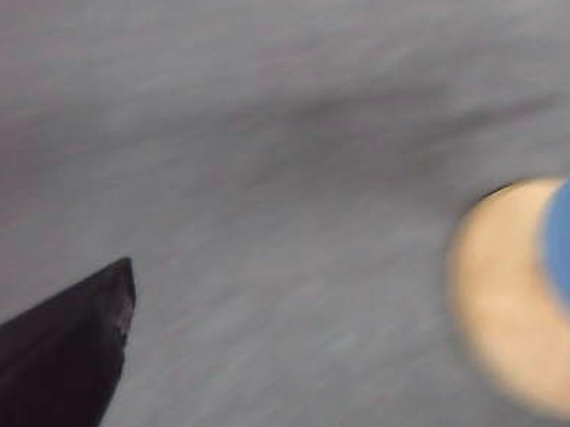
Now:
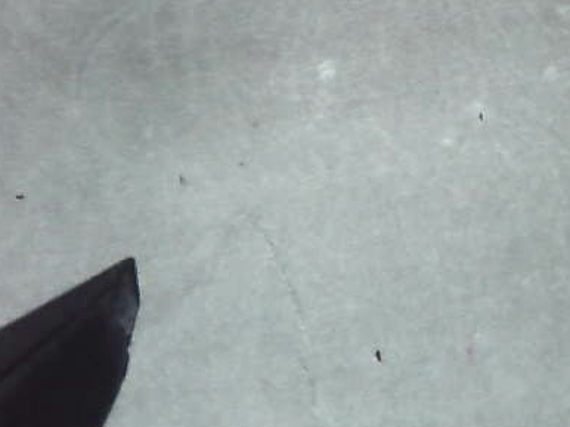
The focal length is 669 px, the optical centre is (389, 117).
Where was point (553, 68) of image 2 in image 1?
out of view
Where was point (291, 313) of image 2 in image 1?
out of view
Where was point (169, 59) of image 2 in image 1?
out of view
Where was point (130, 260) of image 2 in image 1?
on the gripper
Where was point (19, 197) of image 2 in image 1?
out of view
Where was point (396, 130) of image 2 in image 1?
out of view
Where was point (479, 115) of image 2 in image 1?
out of view
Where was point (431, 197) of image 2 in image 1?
out of view
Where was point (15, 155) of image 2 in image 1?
out of view
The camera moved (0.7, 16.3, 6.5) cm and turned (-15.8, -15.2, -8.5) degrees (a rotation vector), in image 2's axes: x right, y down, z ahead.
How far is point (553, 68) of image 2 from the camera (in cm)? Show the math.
In image 1: out of view, so can't triangulate
Estimated depth ~ 34.2 cm
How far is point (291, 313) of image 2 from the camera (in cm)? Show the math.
In image 1: out of view, so can't triangulate
Estimated depth ~ 31.9 cm
